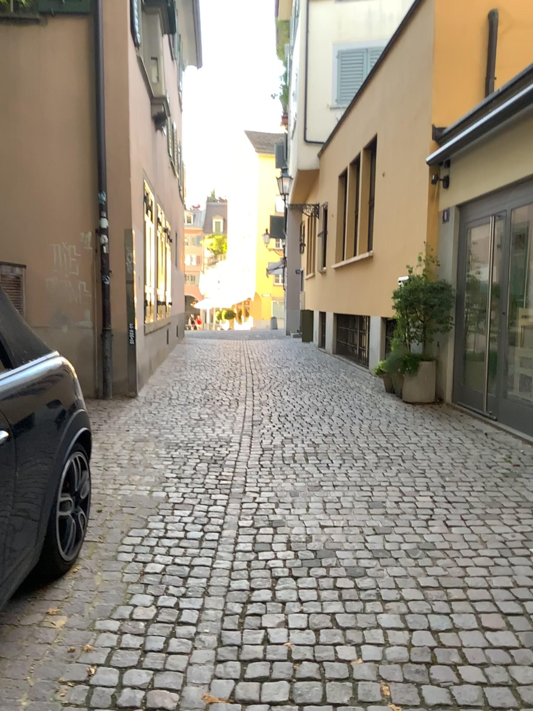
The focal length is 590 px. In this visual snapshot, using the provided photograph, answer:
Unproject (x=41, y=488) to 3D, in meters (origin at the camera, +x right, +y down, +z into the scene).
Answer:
(-0.84, 0.53, 2.23)

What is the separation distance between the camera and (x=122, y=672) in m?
2.06

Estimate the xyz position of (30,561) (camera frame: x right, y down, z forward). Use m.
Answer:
(-0.84, 0.77, 2.12)

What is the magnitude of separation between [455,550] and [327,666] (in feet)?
3.78

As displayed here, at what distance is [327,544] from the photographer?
3102mm

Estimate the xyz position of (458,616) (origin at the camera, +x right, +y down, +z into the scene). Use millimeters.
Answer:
(773, 1078, 2369)

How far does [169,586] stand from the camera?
266 centimetres

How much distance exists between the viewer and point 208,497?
3.87 m

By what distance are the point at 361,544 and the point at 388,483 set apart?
107 cm

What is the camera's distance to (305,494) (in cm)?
392

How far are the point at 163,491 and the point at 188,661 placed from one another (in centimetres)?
186

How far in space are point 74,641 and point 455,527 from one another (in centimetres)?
206

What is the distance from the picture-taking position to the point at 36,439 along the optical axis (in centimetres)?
222

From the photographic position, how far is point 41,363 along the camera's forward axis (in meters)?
2.35

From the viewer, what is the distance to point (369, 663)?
6.91 feet

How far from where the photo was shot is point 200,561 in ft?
9.59
